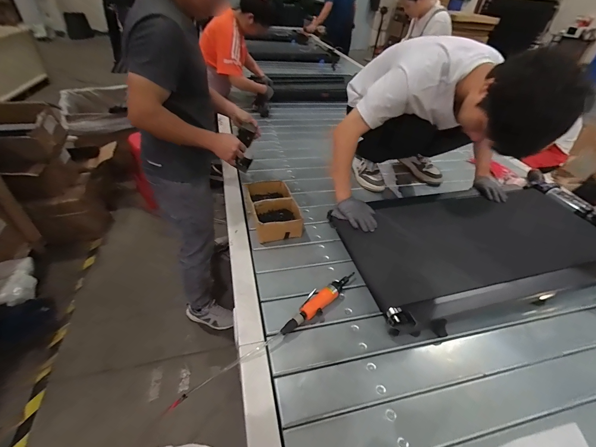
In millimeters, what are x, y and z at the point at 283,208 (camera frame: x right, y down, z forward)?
(-54, -56, 1070)

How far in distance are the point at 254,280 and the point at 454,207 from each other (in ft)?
2.685

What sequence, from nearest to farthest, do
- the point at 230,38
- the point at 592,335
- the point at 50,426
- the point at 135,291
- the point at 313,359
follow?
the point at 313,359 → the point at 592,335 → the point at 50,426 → the point at 135,291 → the point at 230,38

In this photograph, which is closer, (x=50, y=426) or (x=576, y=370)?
(x=576, y=370)

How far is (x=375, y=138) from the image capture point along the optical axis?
3.871 ft

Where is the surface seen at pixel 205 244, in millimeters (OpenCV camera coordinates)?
(-398, 89, 1236)

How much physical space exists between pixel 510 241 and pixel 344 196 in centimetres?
62.2

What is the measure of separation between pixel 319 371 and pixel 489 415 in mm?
368

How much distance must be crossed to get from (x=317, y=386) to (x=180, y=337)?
109.6 centimetres

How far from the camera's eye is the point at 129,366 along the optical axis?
138.6cm

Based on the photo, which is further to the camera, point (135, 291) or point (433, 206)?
point (135, 291)

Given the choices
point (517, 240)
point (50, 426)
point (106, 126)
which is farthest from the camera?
point (106, 126)

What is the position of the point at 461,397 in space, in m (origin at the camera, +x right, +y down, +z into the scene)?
(0.360, 0.384, 0.632)

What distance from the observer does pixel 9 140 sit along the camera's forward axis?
1.378 meters

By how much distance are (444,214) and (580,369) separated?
578 millimetres

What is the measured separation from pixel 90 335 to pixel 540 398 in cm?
177.9

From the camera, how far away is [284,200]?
1.057 m

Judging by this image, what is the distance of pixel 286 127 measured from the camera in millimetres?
1994

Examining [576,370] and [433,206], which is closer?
[576,370]

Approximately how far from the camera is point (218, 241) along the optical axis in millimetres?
1836

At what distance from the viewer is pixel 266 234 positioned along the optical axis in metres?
0.965

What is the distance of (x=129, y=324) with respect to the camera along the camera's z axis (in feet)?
4.865

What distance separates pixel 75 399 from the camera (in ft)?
4.094
